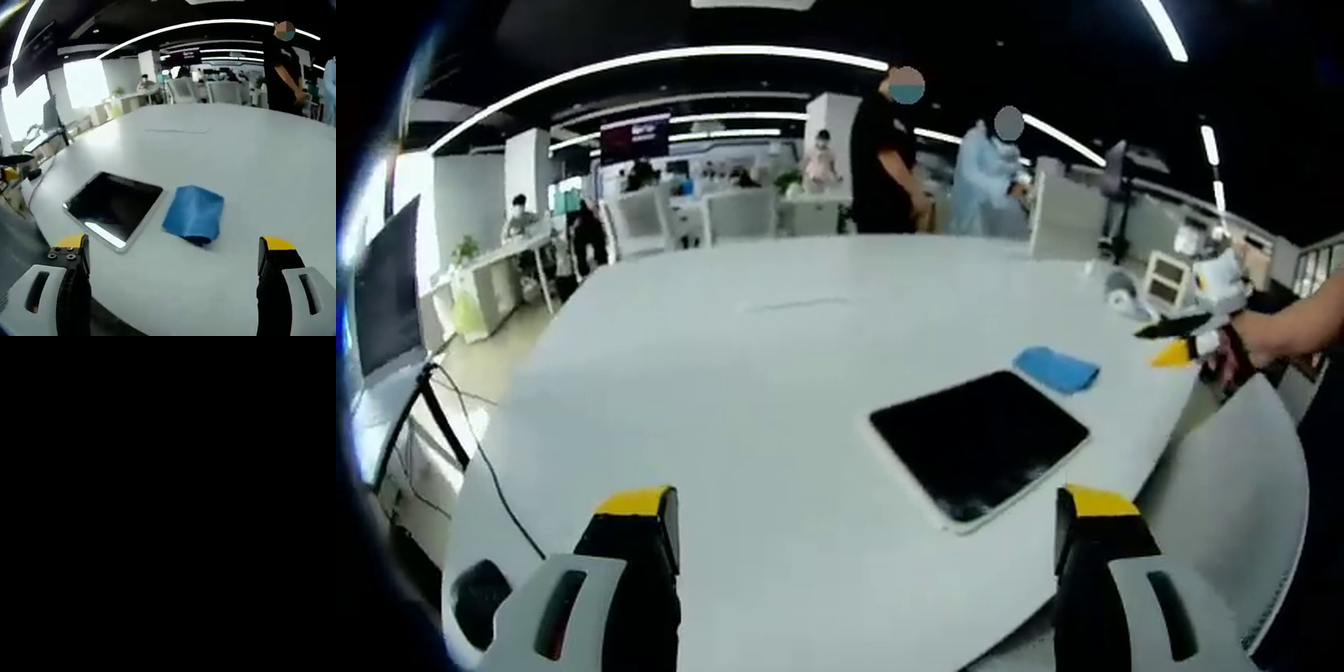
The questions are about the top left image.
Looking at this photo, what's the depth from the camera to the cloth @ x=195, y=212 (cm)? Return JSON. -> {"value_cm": 22.8}
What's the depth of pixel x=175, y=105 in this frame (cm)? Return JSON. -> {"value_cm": 110.6}
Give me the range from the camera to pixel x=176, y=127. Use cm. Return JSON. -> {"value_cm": 63.8}
